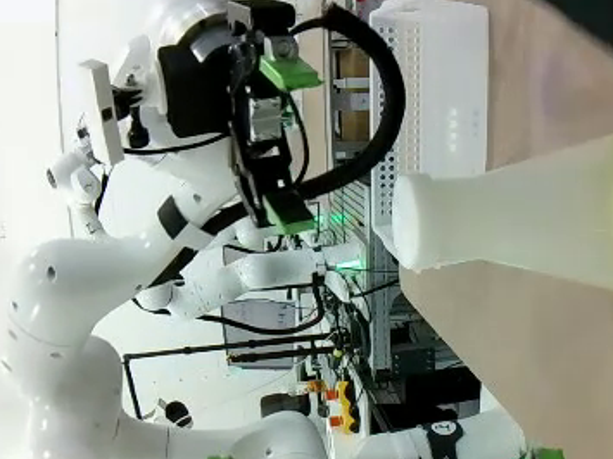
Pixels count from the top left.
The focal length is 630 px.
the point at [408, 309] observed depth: 84 inches.
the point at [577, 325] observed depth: 18 inches.
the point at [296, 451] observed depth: 32 inches.
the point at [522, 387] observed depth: 22 inches.
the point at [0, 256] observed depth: 171 inches.
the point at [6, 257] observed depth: 171 inches.
